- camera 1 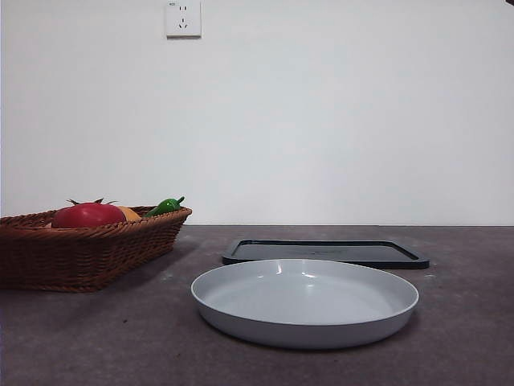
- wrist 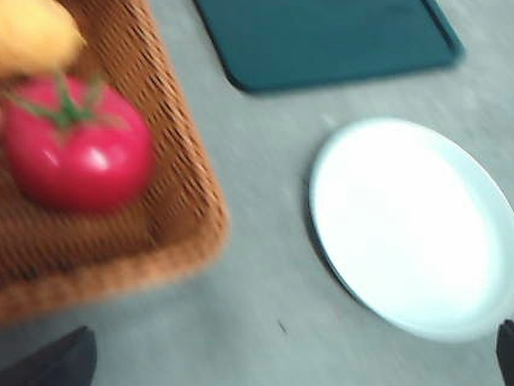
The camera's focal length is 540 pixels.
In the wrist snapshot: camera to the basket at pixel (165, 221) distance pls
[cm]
36.0

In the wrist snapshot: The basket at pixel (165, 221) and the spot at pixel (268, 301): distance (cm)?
8.9

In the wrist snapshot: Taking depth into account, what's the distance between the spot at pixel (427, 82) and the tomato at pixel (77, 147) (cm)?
36.2

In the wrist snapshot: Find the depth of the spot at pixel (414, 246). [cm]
43.2

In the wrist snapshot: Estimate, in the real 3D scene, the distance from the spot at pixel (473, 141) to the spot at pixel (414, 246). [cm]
15.0

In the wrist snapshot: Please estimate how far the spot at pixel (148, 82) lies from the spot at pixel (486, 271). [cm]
30.6

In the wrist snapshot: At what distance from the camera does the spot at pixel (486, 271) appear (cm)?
44.0

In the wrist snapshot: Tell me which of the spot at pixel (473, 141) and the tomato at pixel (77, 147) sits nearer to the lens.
tomato at pixel (77, 147)

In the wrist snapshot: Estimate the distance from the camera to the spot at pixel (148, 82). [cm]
37.1

